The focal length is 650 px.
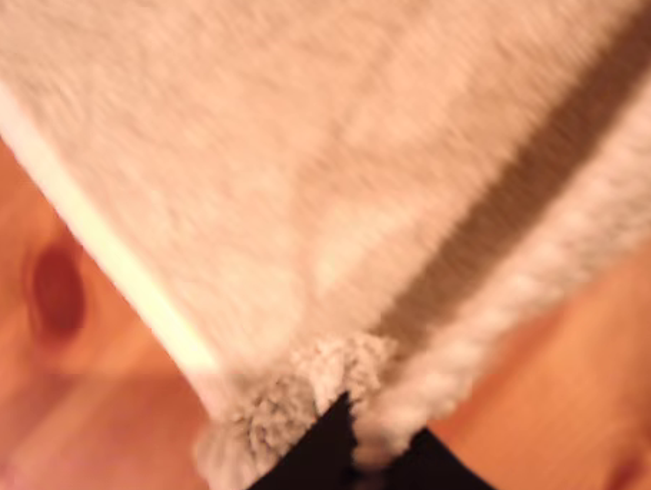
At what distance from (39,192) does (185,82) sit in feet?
0.18

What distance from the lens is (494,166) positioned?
0.615ft

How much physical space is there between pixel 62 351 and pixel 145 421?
0.03 meters

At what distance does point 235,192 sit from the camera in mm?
196

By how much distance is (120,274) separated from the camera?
19.8 cm

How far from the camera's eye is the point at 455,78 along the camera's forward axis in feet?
0.62

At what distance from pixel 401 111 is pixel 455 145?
0.75 inches

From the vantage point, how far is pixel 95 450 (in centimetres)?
19.9

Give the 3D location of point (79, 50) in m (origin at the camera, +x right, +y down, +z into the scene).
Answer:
(-0.073, -0.057, 0.199)

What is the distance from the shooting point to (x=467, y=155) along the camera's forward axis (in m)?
0.19

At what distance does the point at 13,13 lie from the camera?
0.656 feet

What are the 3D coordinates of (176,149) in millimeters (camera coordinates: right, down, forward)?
(-44, -28, 197)

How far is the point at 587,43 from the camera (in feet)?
0.61

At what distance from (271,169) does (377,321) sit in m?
0.06

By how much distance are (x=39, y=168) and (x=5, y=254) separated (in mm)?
28

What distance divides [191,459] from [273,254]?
68 mm

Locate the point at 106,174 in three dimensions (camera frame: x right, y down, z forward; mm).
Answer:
(-65, -21, 198)

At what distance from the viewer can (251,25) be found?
0.649 feet
